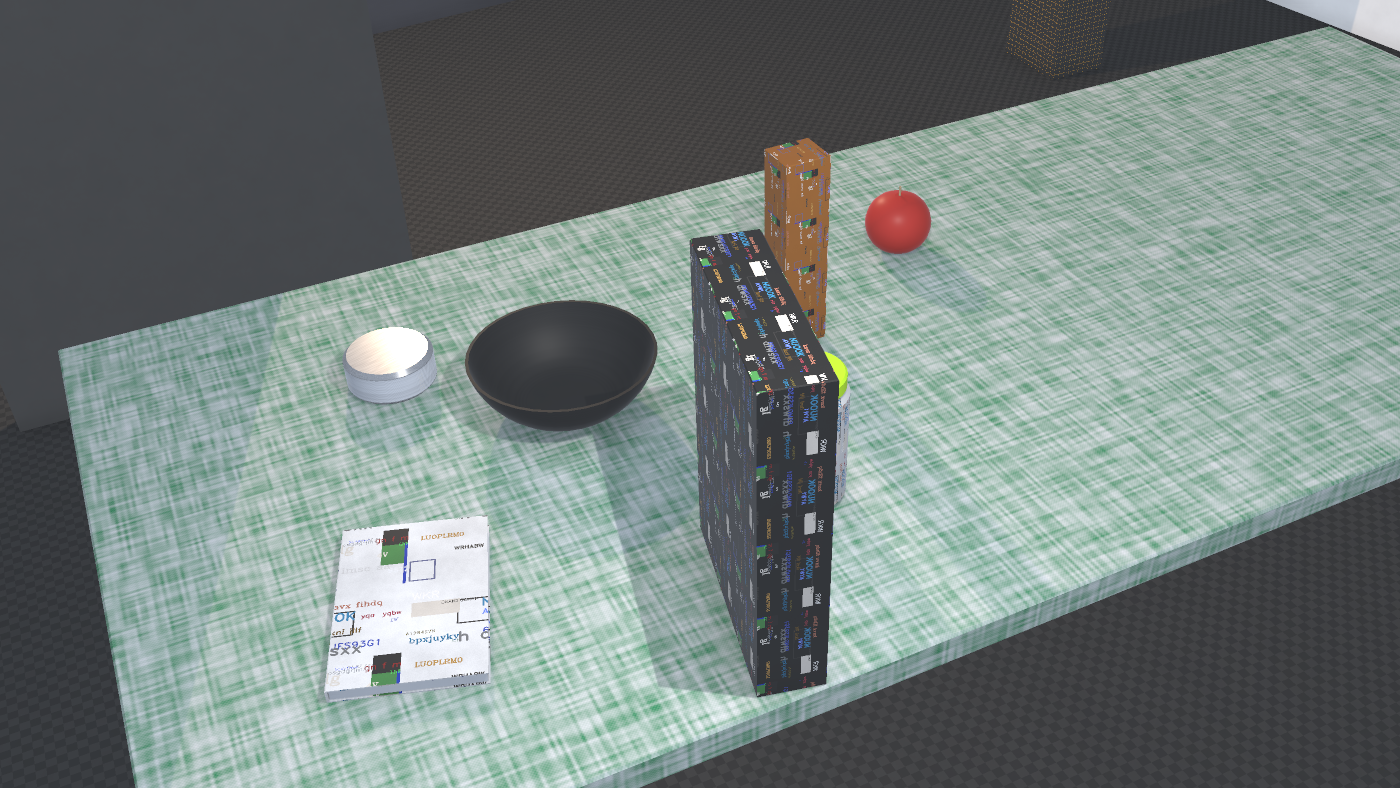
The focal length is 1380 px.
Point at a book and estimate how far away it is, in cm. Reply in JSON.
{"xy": [411, 610], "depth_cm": 106.3}
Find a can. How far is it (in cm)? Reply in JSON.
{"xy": [389, 365], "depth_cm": 128.3}
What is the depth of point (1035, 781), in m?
1.805
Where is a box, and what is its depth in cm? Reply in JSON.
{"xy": [800, 221], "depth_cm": 126.7}
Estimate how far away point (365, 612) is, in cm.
106.2
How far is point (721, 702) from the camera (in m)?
0.997
